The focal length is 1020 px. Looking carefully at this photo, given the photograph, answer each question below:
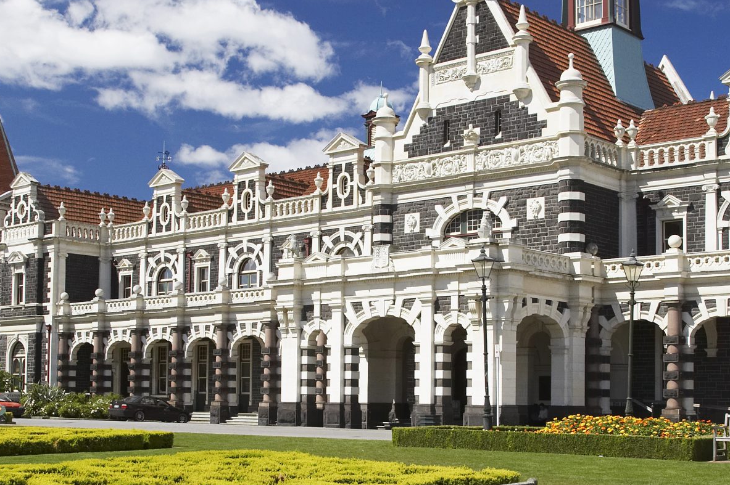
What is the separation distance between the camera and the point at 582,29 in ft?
147

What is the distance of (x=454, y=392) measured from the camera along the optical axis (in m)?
38.4

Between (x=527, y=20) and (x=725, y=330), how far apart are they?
1396cm

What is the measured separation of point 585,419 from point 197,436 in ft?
39.5

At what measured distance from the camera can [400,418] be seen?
1496 inches

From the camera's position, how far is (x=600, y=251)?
122 feet

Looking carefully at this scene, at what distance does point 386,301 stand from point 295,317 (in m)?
4.65

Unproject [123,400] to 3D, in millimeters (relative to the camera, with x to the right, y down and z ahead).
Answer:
(-11403, 7483, 47680)

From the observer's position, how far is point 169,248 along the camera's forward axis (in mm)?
55162

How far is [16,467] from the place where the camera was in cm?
1554

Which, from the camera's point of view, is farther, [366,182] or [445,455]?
[366,182]

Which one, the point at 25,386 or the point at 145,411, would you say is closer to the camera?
the point at 145,411

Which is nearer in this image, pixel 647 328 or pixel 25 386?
pixel 647 328

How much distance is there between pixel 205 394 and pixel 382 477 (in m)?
37.8

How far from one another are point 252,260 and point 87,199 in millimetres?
16077

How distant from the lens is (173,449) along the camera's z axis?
2536 centimetres

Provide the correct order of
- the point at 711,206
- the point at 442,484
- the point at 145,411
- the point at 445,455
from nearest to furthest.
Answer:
1. the point at 442,484
2. the point at 445,455
3. the point at 711,206
4. the point at 145,411

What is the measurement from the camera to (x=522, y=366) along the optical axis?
36118 millimetres

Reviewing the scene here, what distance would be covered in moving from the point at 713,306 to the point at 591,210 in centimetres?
571

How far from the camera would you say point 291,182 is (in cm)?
5361

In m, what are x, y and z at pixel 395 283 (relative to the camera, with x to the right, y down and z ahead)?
(1.08, 1.45, 35.51)

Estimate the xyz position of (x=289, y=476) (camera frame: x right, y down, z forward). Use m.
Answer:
(-1.11, 3.42, 14.63)

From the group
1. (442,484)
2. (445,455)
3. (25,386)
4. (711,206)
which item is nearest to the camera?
(442,484)
